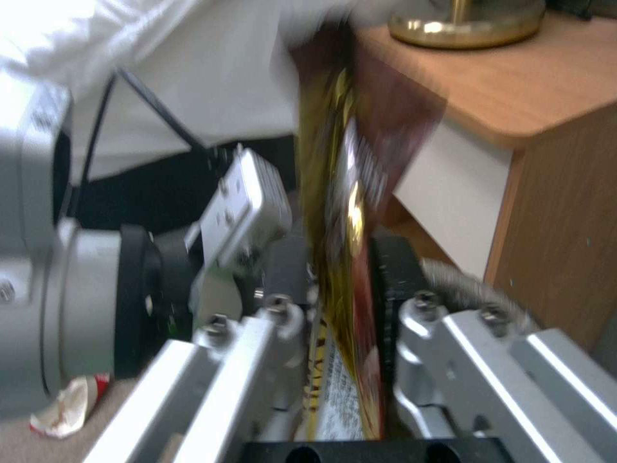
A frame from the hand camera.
At what distance from the camera does the point at <465, 231> appear in cm? A rough figure will do. Digits only. 39
Which of the point at <504, 170> and the point at <83, 437> is the camera farther from? point at <83, 437>
For the point at <425, 194> and the point at <477, 271>, whose distance to the camera is larger? point at <425, 194>
What's the depth to the point at <434, 144> in cm? A rough figure will do. Digits only. 41
Estimate the real-world distance between the point at <456, 215> and the point at <465, 231>. Measure in cm. A rough figure will do. Digits only. 2
What's the distance to the point at <456, 215> from the camera position in cm? A rough figure will do. Digits only. 40
Q: distance between the point at <477, 271> and the point at <425, 194> in cm? A rough figure will do. Digits only. 11
Measure how far the point at <504, 170> and the point at <83, 437> are from each other. Measure in cm. A rough figure will do. Digits only. 79
